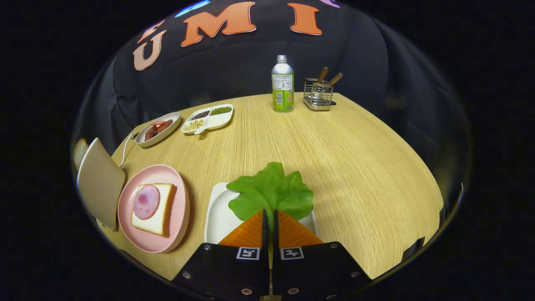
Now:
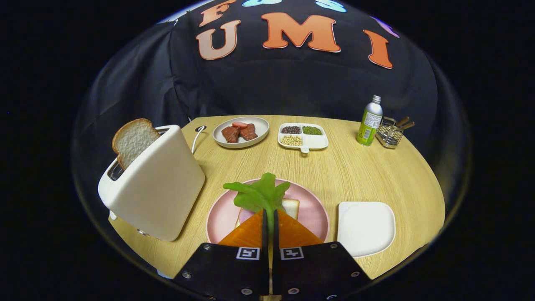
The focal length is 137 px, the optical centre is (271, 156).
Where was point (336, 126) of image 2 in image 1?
[256, 101]
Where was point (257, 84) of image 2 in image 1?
[179, 80]
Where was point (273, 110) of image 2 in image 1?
[199, 101]
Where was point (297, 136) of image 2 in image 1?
[202, 119]
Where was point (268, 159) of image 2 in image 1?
[170, 148]
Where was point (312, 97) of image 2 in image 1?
[231, 79]
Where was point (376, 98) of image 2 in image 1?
[280, 57]
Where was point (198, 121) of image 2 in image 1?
[136, 128]
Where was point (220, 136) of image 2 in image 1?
[143, 138]
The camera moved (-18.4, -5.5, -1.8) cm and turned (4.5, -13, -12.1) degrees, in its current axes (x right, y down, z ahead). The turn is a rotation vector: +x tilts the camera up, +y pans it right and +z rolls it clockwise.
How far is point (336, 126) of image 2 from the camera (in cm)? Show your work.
Same point in image 1: (256, 101)
Lens distortion: too large to triangulate
Estimated depth ~ 54.3 cm
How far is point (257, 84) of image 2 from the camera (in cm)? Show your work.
Same point in image 1: (179, 80)
Lens distortion: too large to triangulate
Estimated depth ~ 63.8 cm
